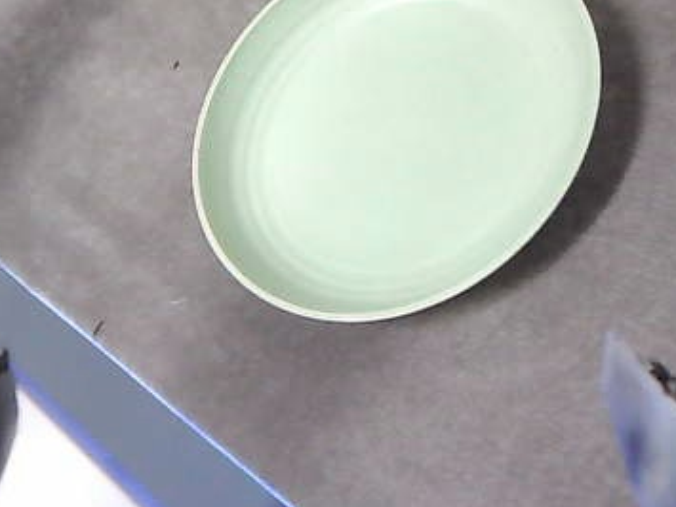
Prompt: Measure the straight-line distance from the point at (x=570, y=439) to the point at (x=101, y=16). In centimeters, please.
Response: They're about 37.6 cm apart.

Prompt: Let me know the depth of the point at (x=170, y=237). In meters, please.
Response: I'd estimate 0.441 m.

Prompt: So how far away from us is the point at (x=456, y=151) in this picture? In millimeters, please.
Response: Looks like 377 mm.

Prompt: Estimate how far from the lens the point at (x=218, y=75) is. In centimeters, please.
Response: Its depth is about 42.7 cm.

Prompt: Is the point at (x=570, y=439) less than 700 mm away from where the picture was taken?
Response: Yes

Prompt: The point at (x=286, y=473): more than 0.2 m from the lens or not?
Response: Yes

